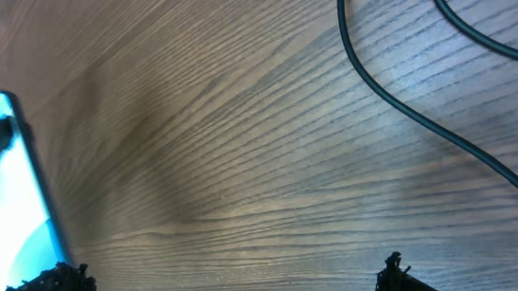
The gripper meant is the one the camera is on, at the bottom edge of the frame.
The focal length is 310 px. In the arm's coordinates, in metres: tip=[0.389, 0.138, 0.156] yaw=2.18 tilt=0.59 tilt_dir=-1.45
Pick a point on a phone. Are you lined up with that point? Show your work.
Phone: pixel (11, 243)
Spot straight below the gripper: (344, 185)
Gap right in the picture ~ -0.163 m
Gap up in the picture ~ -0.026 m
Picture right, in the arm's axes = (cos(yaw), sin(yaw)) = (cos(2.18), sin(2.18)) = (-0.572, 0.820)
Picture up, in the arm's axes = (-sin(yaw), cos(yaw)) = (-0.820, -0.572)
Move = gap right * picture right + gap up * picture up = -0.163 * (-0.572, 0.820) + (-0.026) * (-0.820, -0.572) = (0.115, -0.119) m
Target = tip + move = (0.389, 0.138) + (0.115, -0.119) = (0.504, 0.019) m
Length of the move = sqrt(0.115**2 + (-0.119)**2) = 0.165 m
Lined up (within 0.02 m)? 0.165 >= 0.02, so no
